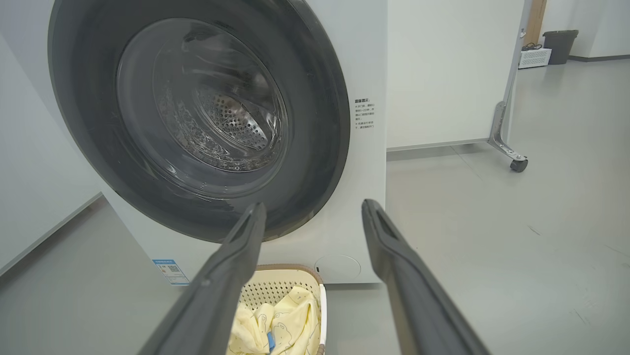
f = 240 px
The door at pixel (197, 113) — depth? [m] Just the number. 0.447
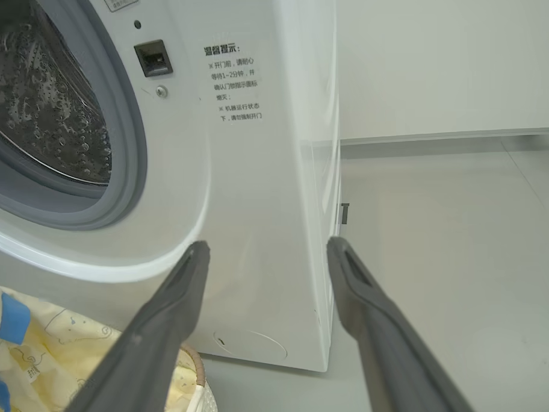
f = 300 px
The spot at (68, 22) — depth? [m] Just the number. 0.189
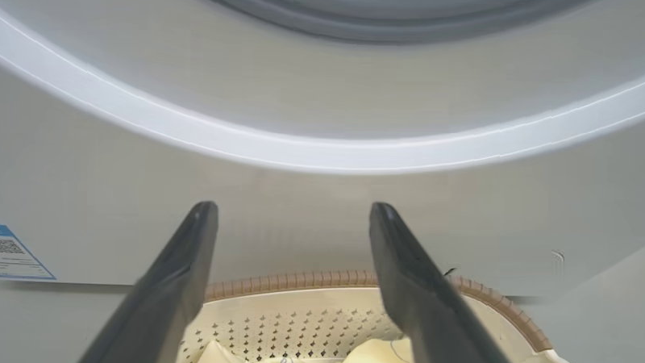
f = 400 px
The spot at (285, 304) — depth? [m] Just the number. 0.301
